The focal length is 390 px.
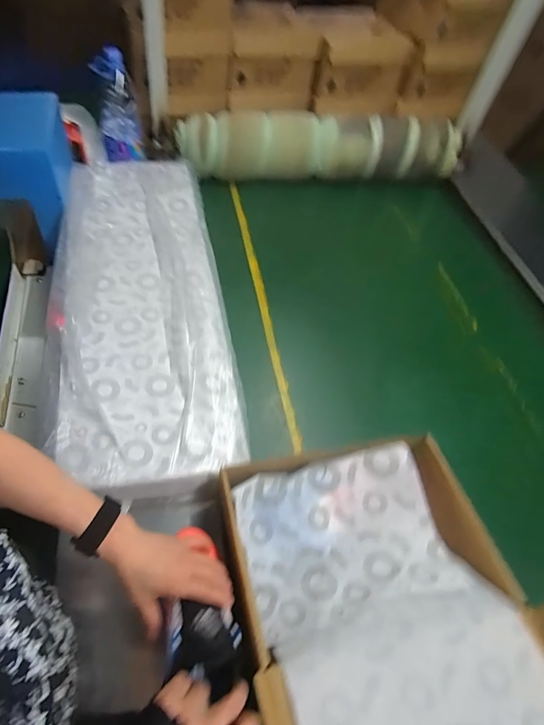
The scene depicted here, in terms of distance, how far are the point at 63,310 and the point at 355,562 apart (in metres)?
0.637

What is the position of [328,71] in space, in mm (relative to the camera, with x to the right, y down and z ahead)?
(125, -733, 1243)

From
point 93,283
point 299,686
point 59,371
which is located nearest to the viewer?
point 299,686

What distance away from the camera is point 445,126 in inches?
51.09

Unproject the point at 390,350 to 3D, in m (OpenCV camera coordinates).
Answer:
(0.300, -0.011, 1.118)

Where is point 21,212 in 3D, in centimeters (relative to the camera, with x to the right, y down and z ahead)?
(-64.2, -36.7, 100.0)

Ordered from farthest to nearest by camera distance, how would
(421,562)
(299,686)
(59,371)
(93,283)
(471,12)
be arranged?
(471,12)
(93,283)
(59,371)
(421,562)
(299,686)

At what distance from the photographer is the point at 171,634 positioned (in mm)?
348

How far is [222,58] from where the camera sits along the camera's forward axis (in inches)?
46.17

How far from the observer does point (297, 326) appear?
4.370 feet

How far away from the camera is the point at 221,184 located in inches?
48.69

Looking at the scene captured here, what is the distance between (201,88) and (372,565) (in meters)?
1.269

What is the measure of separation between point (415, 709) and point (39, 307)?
966 millimetres

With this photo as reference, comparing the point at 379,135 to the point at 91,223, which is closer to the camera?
the point at 91,223

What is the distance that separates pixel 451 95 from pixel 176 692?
153.2 centimetres

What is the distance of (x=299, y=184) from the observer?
54.82 inches

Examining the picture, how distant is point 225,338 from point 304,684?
0.550 m

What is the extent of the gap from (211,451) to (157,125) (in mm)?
997

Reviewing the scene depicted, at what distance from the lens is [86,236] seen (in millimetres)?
847

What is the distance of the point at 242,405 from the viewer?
2.135 ft

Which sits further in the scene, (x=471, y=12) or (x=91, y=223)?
(x=471, y=12)

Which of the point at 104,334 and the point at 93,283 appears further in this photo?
the point at 93,283

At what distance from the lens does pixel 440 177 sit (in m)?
1.373
